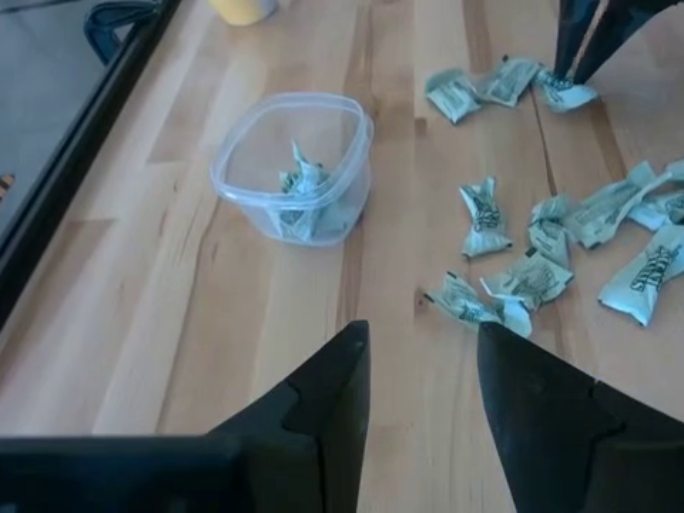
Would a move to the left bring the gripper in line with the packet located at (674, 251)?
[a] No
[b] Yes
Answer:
[a] No
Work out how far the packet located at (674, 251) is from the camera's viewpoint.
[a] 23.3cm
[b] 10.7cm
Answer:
[a] 23.3cm
